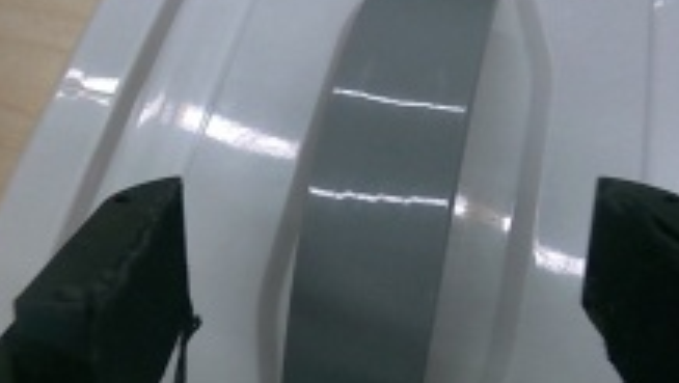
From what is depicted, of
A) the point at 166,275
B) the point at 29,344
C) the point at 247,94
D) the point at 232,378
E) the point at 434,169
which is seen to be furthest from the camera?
the point at 247,94

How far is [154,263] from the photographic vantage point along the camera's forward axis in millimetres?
79

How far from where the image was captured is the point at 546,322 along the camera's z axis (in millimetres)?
151

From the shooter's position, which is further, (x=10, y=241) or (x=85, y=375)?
(x=10, y=241)

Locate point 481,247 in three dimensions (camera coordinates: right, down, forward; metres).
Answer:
(0.033, 0.013, 0.157)

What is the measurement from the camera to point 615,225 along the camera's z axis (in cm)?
9.0

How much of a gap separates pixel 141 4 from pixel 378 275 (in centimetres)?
10.8

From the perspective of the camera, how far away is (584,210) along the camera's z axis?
162 millimetres

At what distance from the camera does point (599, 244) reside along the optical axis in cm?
9.4

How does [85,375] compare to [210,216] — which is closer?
[85,375]

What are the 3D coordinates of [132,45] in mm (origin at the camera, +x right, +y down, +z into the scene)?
(-53, -38, 173)

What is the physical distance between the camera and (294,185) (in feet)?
0.527

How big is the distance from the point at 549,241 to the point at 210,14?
0.341 feet

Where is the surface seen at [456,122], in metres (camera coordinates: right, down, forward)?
(0.020, -0.012, 0.117)

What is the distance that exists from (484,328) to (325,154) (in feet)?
0.199

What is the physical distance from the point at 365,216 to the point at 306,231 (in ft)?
0.034

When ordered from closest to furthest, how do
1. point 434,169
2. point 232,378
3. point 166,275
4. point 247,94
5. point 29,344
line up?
1. point 29,344
2. point 166,275
3. point 434,169
4. point 232,378
5. point 247,94

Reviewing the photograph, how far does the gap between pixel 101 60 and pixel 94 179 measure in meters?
0.033

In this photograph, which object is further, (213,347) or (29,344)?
(213,347)

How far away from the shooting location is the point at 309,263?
0.375 ft

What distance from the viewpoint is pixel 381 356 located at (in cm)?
11.5

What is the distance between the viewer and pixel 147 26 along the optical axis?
0.175 m

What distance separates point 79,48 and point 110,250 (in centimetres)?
11.5
